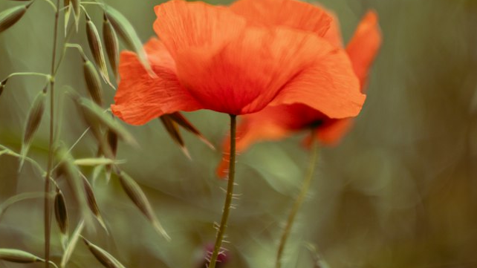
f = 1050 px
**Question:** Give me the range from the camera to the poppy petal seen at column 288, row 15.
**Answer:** 0.352 meters

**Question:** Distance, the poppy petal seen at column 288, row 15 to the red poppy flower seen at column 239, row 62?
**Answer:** 0.042 meters

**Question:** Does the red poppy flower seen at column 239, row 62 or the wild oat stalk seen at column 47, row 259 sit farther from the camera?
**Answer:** the red poppy flower

